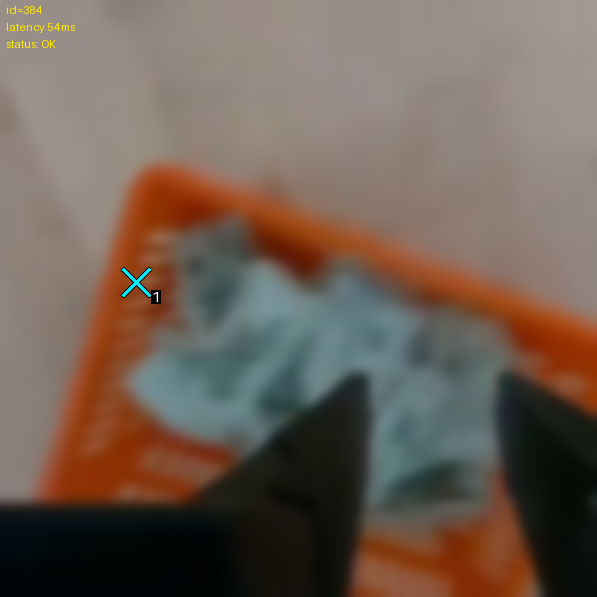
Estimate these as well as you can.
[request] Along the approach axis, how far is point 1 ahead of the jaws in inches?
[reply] 2.4 inches
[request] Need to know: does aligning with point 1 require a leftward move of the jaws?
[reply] yes
